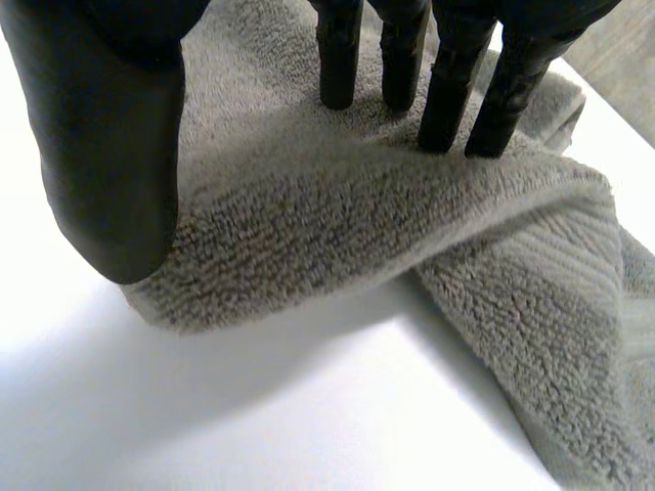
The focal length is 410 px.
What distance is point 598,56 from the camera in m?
0.64

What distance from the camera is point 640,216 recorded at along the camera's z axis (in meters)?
0.47

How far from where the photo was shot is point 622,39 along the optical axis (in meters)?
0.61

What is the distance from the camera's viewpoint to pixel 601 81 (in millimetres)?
640

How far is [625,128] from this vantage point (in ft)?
1.96
